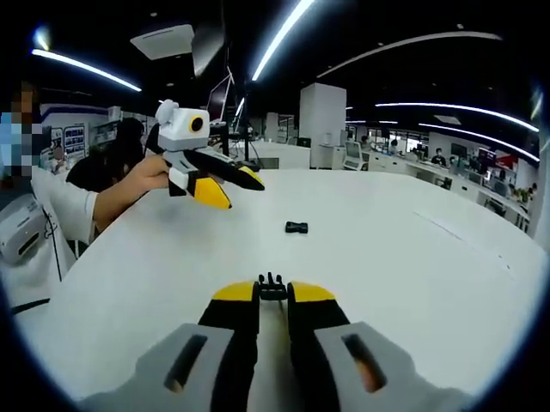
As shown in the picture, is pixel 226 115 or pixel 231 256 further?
pixel 226 115

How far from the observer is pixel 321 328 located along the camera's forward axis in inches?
2.26

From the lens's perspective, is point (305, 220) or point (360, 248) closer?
point (360, 248)

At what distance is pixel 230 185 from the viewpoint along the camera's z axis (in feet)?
1.424

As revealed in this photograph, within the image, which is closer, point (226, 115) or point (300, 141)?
point (226, 115)

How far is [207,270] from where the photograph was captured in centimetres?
15.6

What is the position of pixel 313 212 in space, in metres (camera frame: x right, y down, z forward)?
(0.064, 0.014, 0.295)

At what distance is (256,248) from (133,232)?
0.185 m

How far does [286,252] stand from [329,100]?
17.409 ft

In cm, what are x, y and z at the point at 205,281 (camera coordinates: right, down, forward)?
(-6.0, 6.9, 14.1)

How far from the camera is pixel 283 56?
3.034 meters

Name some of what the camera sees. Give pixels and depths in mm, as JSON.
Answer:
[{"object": "white tabletop", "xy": [412, 257], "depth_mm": 166}]

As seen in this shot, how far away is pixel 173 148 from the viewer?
22.5cm

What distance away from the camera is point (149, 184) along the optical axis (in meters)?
0.252

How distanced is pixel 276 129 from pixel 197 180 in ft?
18.886

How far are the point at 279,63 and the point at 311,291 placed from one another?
4.759 metres

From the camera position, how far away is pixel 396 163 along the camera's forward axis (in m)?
2.255

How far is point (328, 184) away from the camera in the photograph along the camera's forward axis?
467 millimetres
